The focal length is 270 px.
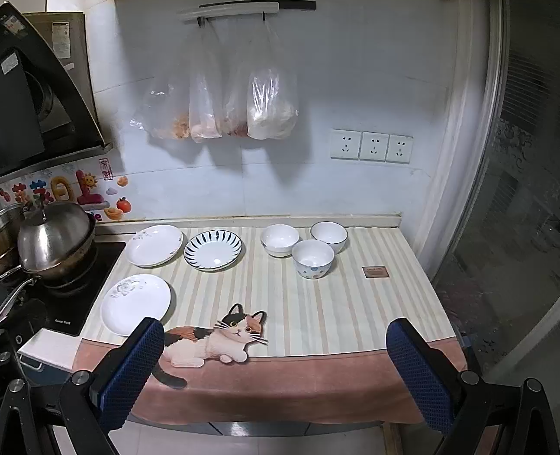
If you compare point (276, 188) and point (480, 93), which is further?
point (276, 188)

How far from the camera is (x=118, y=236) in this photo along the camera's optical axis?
33.85 inches

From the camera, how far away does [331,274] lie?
0.728m

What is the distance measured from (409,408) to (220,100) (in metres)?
0.872

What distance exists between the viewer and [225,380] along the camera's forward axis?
0.474 metres

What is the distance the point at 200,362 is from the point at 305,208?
1.879 feet

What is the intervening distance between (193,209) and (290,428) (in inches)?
33.73

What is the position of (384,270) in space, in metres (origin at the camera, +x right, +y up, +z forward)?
(0.305, -0.124, 0.738)

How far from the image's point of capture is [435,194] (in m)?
0.734

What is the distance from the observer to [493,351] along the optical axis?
476 millimetres

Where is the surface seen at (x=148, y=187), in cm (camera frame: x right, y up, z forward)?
(-42.9, 13.6, 79.5)

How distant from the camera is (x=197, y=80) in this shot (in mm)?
544

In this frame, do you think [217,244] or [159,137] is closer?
[159,137]

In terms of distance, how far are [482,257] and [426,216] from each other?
242mm

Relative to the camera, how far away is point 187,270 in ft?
2.402

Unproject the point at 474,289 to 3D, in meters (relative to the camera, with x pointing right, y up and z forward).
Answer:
(0.578, -0.174, 0.623)

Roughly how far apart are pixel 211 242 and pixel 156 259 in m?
0.189

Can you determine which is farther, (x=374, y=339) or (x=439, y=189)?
(x=439, y=189)

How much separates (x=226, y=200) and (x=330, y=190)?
0.333m

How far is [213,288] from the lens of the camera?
0.684 meters

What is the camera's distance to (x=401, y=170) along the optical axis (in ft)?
2.615
